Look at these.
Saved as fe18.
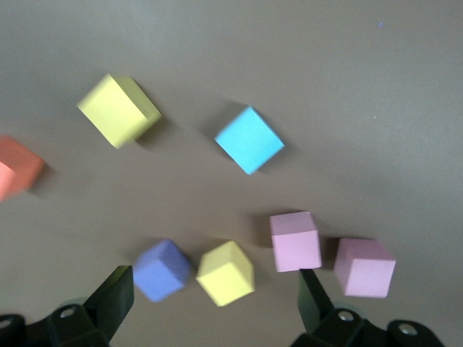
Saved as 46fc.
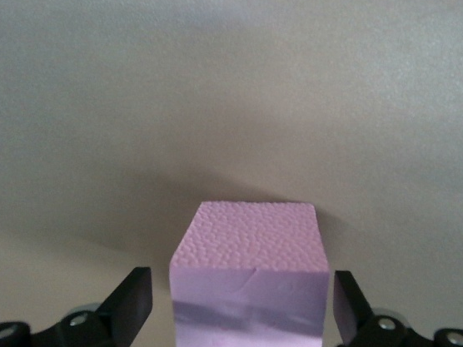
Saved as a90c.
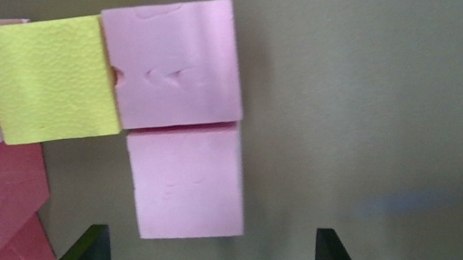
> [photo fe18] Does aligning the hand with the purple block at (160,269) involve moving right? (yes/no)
No
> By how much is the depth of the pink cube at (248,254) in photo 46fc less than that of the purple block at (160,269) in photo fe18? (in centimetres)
28.5 centimeters
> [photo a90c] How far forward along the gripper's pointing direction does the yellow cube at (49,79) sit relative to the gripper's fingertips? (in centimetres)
Approx. 1.1 centimeters
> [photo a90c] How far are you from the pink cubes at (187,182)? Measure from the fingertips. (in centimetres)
Approx. 3.7 centimeters
